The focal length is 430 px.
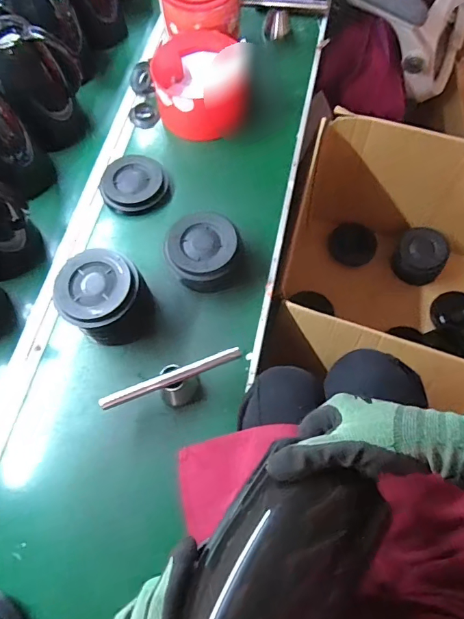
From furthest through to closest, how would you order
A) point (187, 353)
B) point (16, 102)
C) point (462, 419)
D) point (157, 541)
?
point (16, 102), point (187, 353), point (157, 541), point (462, 419)

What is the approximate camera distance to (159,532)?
0.582 m

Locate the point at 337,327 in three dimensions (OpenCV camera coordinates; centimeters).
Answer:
(17.5, 3.0, 71.5)

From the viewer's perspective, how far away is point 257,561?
1.127 feet

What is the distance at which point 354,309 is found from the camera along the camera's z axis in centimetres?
113.8

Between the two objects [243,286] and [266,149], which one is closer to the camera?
[243,286]

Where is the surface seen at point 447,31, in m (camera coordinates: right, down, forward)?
(0.669, -0.860, 1.329)

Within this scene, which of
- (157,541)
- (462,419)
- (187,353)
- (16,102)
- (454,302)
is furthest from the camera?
(454,302)

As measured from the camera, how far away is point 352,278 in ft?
3.836

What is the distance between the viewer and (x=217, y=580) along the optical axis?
0.344 metres

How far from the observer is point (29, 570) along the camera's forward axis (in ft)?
1.833

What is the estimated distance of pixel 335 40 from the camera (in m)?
1.197

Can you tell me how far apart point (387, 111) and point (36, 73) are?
1.024m

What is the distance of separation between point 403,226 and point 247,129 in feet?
1.650

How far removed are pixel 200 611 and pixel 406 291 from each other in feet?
3.141

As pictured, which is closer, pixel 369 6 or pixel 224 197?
pixel 224 197

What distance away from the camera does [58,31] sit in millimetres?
791

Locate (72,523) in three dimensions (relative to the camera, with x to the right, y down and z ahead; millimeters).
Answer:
(-217, 291, 584)

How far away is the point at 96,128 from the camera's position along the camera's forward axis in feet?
2.839

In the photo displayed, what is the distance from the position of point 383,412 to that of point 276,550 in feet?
0.468

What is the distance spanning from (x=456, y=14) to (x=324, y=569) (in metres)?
1.535

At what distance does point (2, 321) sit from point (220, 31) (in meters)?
0.669
